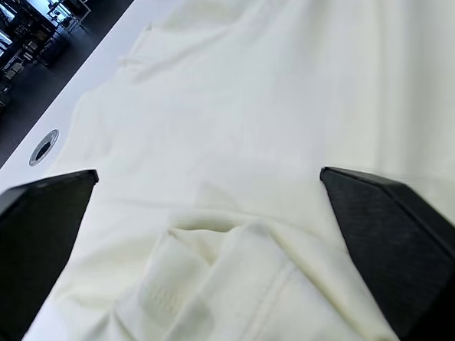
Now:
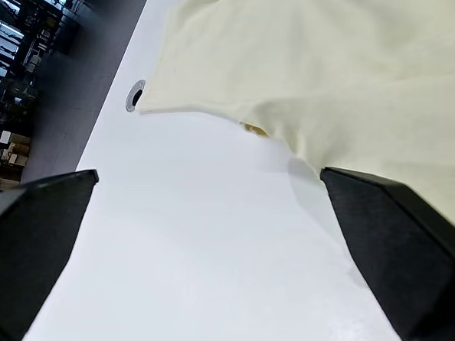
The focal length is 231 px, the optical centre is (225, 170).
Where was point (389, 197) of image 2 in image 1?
on the gripper
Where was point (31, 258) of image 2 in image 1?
on the gripper
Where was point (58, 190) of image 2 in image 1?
on the gripper
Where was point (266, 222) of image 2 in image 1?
out of view
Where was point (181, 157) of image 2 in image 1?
hidden
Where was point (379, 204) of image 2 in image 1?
on the gripper
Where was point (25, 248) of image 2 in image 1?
on the gripper
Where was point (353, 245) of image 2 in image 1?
on the gripper
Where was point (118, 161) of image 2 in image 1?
hidden
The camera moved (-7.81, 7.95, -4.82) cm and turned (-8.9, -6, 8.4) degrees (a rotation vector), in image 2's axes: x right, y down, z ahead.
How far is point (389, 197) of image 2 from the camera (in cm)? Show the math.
Same point in image 1: it moves with the camera, so can't triangulate
Depth by eye: about 6.1 cm
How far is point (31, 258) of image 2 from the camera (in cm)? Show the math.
Same point in image 1: it moves with the camera, so can't triangulate
Depth by eye: about 6.3 cm
